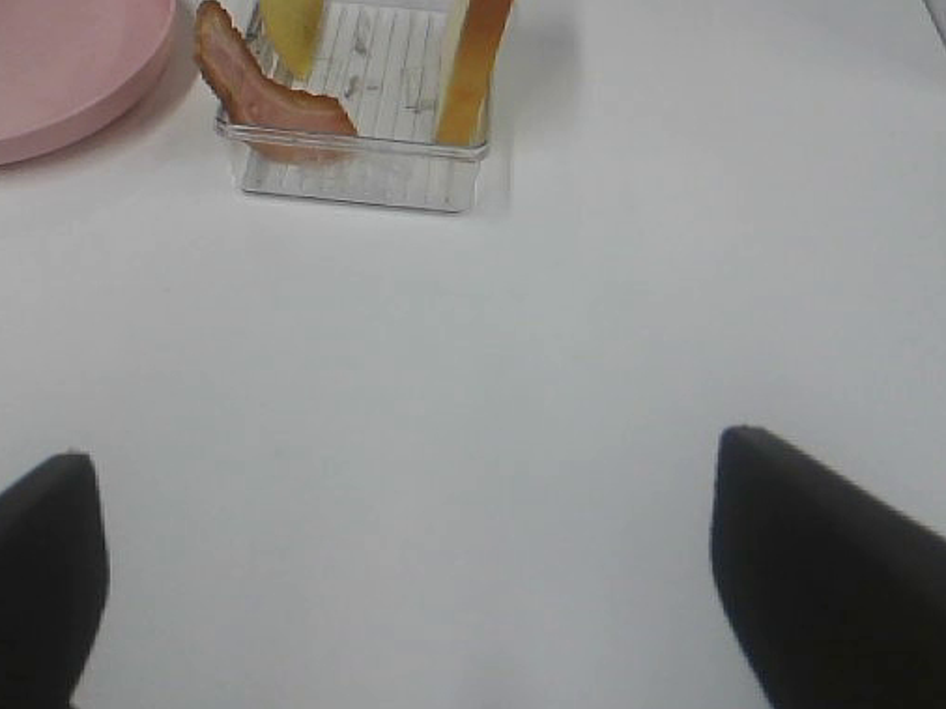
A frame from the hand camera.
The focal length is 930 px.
1. Verify: TCP axis passes within 35 mm of the bacon strip.
no
2. What advance is still needed to bring the fingertips level with the bacon strip? (in mm) Tell me briefly.
366 mm more.
